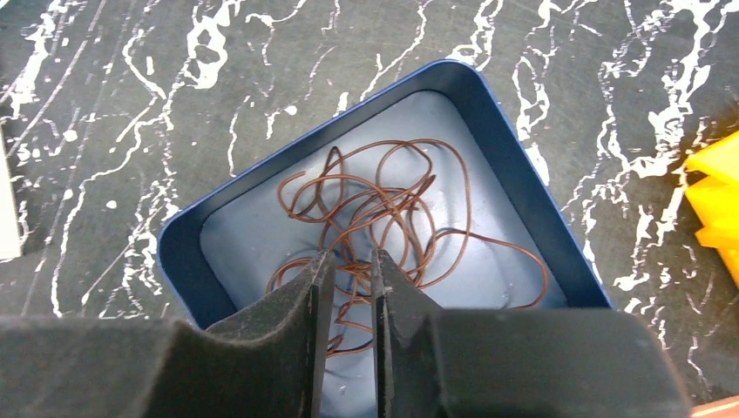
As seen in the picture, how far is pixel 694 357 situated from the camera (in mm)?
253

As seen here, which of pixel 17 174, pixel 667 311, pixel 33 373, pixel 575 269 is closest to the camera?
pixel 33 373

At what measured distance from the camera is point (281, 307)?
87 millimetres

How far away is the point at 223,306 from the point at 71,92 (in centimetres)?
16.2

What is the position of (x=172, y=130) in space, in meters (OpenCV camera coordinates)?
(-0.123, -0.051, 0.233)

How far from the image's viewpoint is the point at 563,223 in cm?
18.7

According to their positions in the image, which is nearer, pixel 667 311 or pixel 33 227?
pixel 33 227

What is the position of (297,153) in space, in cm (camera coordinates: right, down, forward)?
(-4.0, -3.3, 20.8)

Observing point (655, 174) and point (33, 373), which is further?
point (655, 174)

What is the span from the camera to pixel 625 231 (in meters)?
0.248

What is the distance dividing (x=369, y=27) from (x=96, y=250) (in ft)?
0.726

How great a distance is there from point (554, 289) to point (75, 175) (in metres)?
0.312

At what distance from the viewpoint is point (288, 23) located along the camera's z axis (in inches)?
9.25

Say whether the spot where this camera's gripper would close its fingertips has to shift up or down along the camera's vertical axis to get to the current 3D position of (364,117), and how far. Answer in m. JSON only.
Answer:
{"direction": "up", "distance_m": 0.073}

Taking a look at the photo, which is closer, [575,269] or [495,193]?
[575,269]

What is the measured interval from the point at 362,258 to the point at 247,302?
78 mm

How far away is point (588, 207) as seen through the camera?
247 millimetres

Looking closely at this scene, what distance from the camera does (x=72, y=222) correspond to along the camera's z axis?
23.2 cm

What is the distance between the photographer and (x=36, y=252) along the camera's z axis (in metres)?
0.232

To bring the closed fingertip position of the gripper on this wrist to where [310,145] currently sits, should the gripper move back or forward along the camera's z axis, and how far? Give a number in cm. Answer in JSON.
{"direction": "forward", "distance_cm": 5.9}

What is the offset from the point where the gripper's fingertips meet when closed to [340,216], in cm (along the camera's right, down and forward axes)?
(-1.1, -1.5, 8.8)

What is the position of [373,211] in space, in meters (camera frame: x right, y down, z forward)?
(0.002, -0.001, 0.237)

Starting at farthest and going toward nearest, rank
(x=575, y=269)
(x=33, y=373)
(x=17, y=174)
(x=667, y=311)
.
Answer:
(x=667, y=311)
(x=17, y=174)
(x=575, y=269)
(x=33, y=373)

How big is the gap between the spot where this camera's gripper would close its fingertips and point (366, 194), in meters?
0.094

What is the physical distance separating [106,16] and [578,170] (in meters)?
0.313

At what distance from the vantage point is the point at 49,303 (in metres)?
0.233

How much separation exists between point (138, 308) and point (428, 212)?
193 millimetres
